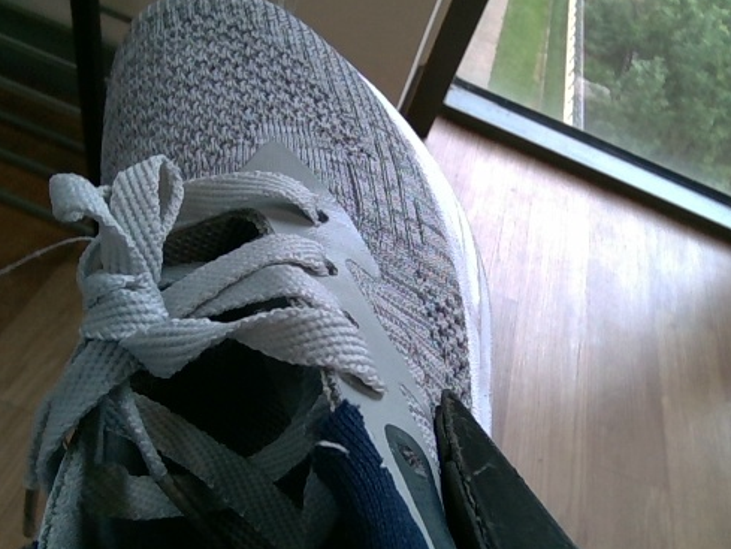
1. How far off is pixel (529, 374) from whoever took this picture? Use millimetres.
764
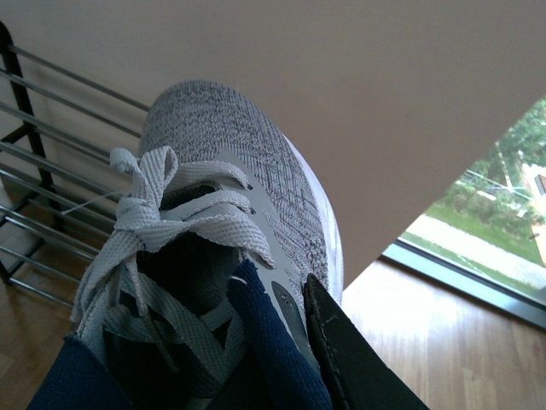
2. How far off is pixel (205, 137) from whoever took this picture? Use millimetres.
141
